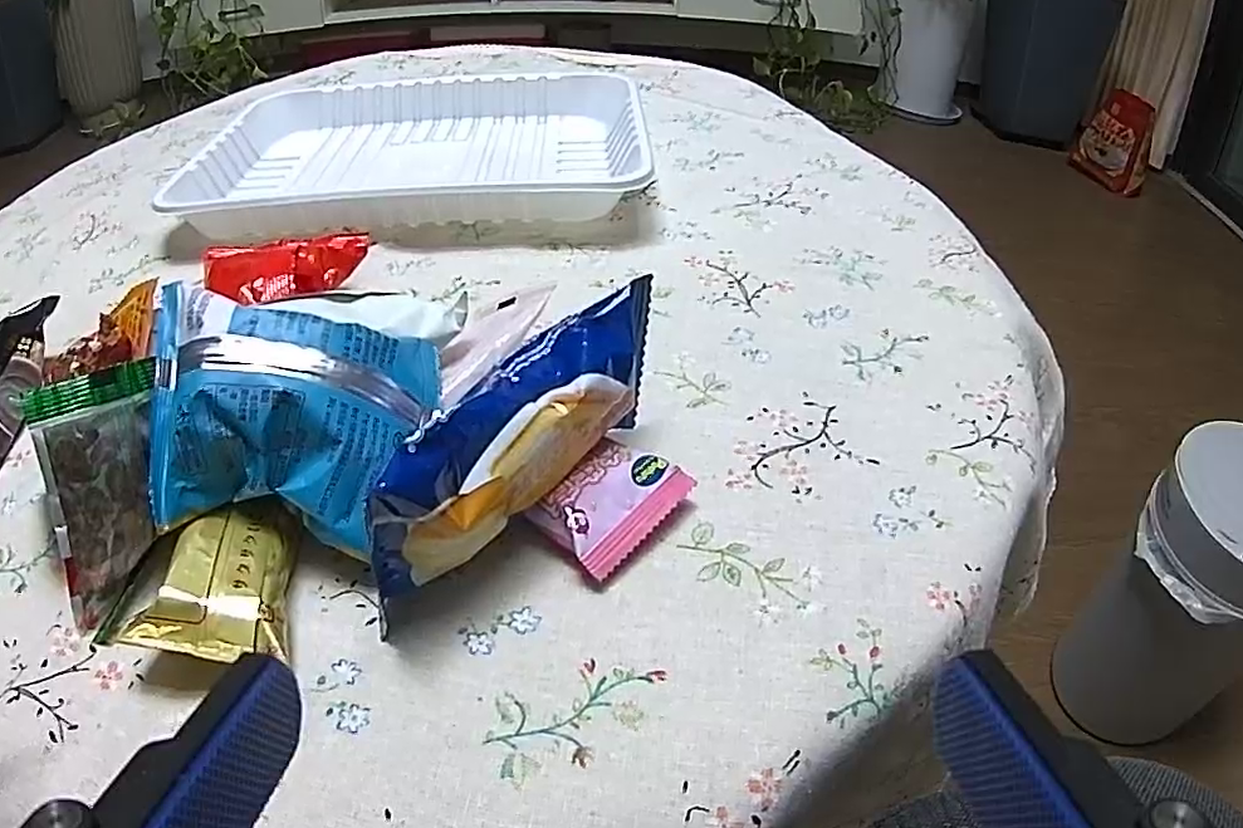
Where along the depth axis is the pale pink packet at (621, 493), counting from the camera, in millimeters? roughly 239 mm
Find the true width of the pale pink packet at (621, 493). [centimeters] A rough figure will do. roughly 3 cm
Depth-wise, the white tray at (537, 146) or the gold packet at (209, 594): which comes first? the gold packet
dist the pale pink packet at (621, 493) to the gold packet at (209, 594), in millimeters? roughly 127 mm
